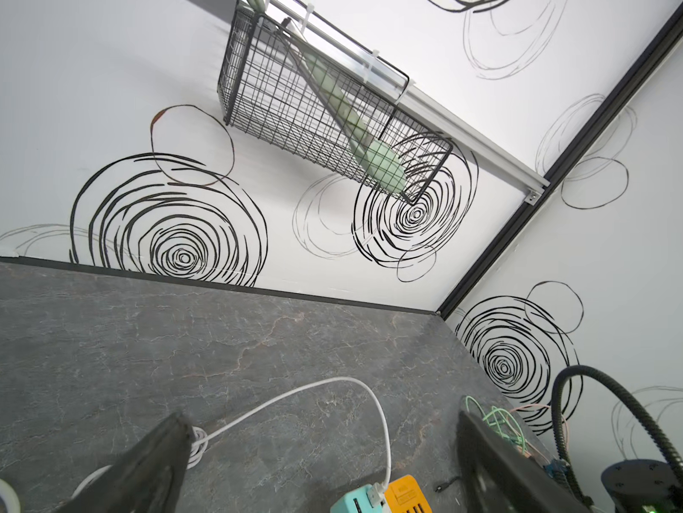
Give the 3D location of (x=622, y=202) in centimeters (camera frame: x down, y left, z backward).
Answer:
(-10.9, -60.5, -66.3)

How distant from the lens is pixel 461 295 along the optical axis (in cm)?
90.1

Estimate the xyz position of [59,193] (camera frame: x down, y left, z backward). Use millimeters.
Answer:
(-86, 414, -394)

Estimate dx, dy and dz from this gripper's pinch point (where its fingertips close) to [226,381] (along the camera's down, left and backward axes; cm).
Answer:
(11.3, 15.7, -29.7)

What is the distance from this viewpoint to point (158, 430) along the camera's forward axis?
0.250ft

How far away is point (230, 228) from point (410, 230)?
41.8cm

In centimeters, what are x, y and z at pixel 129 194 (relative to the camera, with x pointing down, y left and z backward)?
(-9.1, 33.7, -43.4)

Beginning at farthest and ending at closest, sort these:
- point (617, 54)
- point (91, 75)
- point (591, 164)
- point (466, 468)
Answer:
point (591, 164) → point (617, 54) → point (91, 75) → point (466, 468)

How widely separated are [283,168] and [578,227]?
27.54 inches

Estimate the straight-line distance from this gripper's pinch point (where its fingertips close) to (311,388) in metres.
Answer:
0.391

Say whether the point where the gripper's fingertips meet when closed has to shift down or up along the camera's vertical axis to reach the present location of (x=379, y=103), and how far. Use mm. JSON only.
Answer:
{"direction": "up", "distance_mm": 280}

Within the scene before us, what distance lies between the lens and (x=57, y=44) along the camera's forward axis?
0.323 m

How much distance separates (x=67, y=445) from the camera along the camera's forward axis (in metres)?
0.258

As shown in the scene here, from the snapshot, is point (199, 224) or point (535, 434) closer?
point (199, 224)

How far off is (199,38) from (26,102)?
22.8cm

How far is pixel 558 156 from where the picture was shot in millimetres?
746

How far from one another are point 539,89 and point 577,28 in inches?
3.86

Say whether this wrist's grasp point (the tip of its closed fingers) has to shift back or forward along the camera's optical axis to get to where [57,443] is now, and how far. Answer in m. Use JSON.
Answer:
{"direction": "forward", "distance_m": 0.163}

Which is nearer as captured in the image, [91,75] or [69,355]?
[69,355]

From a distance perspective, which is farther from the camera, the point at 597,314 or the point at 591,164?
the point at 591,164

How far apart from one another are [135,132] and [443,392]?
0.701 m

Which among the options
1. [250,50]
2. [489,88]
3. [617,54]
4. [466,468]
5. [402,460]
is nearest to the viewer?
[466,468]

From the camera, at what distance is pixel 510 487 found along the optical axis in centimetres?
6.9

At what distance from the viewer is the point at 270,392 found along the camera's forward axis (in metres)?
0.412

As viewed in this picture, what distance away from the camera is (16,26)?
30.4 cm

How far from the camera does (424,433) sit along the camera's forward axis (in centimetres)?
49.7

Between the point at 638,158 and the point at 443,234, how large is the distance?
1.343ft
